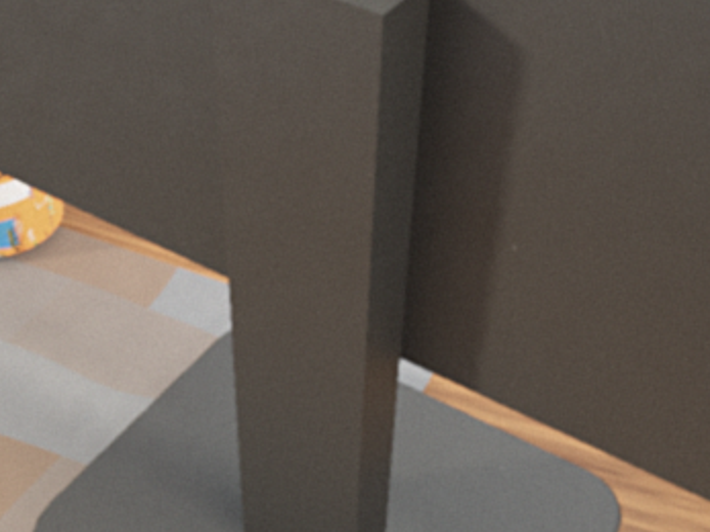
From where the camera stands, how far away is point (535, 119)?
0.311 meters

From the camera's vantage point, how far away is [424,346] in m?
0.393

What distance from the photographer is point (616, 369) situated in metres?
0.349

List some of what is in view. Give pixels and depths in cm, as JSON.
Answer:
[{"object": "monitor", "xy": [571, 109], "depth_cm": 30.3}]

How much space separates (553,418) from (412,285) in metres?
0.066

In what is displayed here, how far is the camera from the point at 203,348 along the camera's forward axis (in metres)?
0.583

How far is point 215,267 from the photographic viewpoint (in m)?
0.432

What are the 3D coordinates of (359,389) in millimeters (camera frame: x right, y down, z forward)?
(2, 42, 382)

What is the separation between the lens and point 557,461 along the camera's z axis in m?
0.521

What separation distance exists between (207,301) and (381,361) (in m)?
0.240

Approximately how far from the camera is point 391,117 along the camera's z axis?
1.033ft

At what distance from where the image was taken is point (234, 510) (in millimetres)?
498

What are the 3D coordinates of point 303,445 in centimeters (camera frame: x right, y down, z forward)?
(-1.9, 6.6, 42.0)
